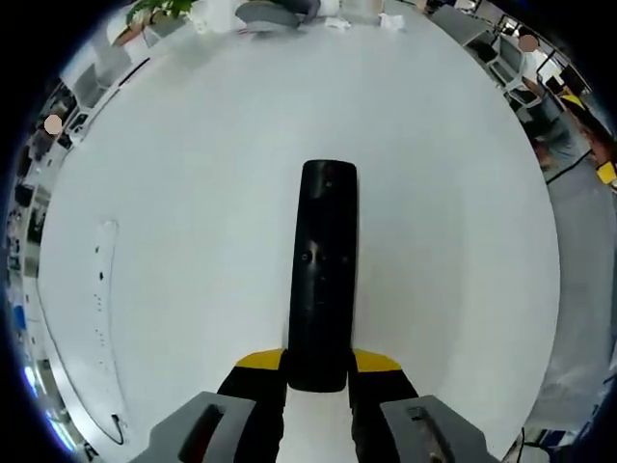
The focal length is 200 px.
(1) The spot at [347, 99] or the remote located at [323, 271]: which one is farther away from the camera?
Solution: spot at [347, 99]
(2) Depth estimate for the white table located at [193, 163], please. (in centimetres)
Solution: 14.2
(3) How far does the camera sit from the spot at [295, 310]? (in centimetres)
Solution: 10.9
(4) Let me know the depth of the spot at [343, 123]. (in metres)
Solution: 0.150
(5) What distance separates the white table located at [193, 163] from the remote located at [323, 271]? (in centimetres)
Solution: 14.6
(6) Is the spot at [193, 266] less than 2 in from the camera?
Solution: Nope.
